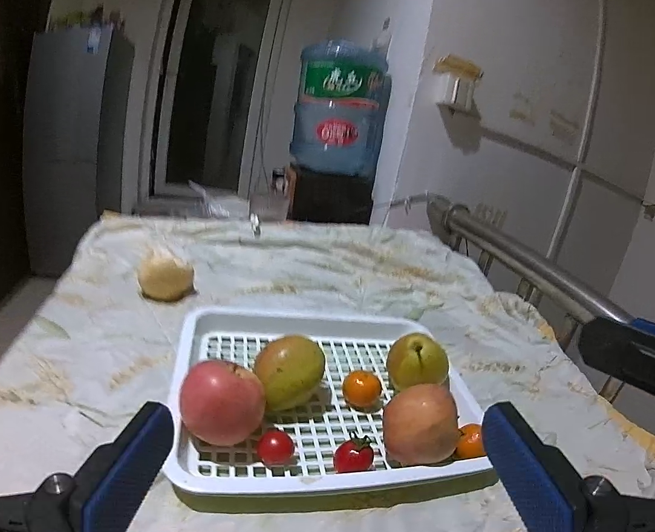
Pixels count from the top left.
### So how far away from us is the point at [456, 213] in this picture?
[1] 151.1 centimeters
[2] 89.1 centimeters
2

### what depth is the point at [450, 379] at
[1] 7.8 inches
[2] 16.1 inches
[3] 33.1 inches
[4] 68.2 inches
2

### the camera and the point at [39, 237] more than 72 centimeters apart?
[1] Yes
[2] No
1

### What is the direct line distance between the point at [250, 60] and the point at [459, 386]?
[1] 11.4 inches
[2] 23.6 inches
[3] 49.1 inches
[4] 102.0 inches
4

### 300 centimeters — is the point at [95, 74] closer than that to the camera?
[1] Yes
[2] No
1

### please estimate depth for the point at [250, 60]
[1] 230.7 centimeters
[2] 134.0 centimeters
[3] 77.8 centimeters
1

